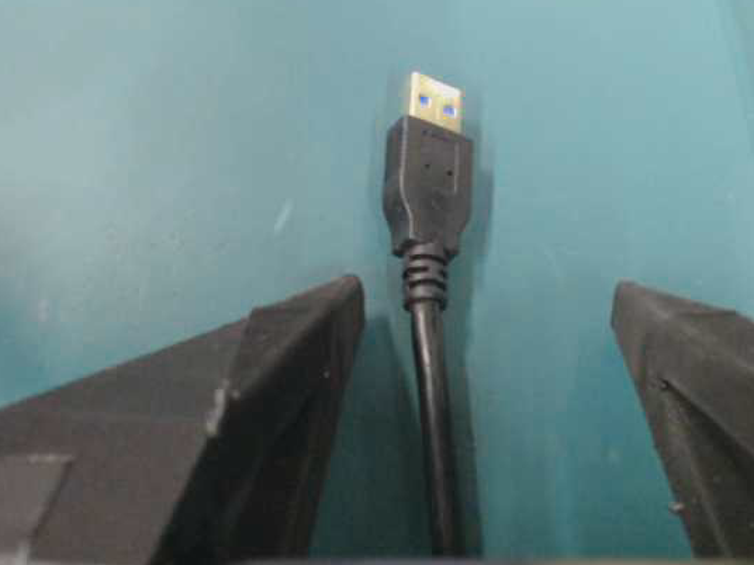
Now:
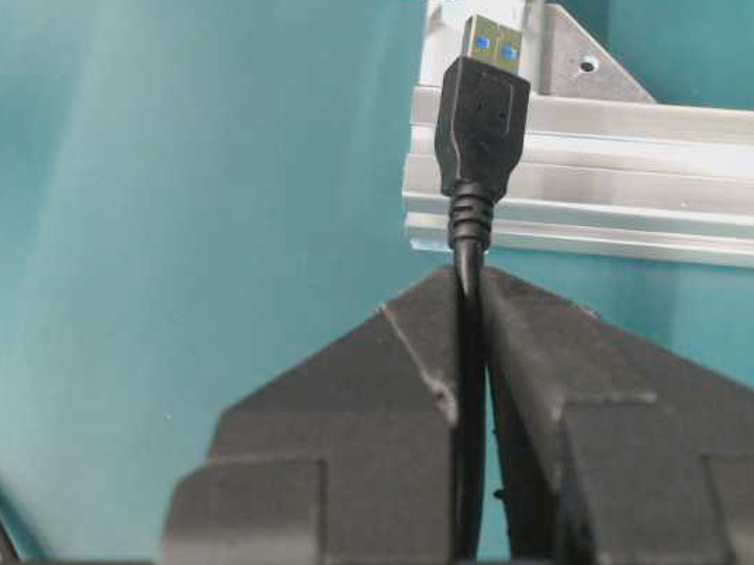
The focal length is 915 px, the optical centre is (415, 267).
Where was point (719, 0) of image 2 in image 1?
out of view
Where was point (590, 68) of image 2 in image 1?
out of view
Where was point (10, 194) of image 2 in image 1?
out of view
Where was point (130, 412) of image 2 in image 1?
out of view
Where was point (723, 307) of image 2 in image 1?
out of view
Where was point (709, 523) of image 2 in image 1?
on the gripper
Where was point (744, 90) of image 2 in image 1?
out of view
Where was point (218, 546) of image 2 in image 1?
moved
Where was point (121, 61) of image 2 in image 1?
out of view
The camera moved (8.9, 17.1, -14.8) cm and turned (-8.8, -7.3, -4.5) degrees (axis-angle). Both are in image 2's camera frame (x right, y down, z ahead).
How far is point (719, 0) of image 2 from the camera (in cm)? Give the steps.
In image 1: out of view, so can't triangulate
Depth ≈ 26.6 cm
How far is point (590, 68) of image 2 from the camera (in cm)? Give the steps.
In image 1: out of view, so can't triangulate
Depth ≈ 23.2 cm
